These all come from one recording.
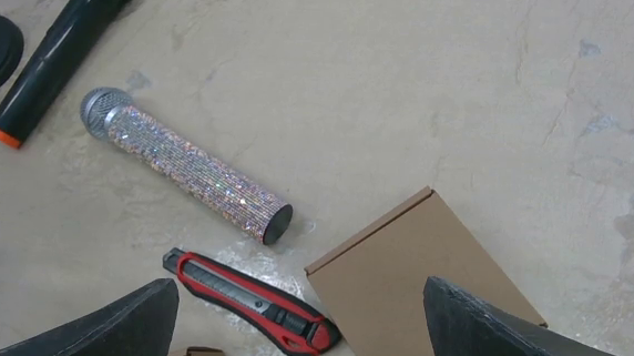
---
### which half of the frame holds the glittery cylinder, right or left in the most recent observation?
left

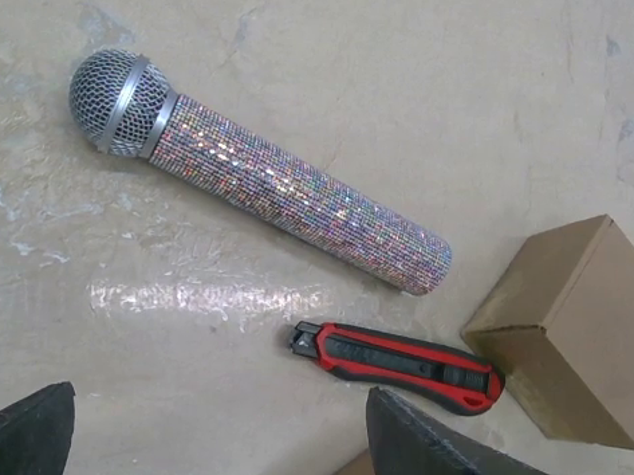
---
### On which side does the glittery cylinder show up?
left

